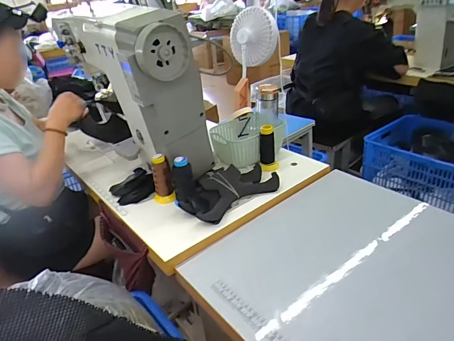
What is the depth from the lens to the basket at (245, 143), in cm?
101.1
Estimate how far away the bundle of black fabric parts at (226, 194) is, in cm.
84.2
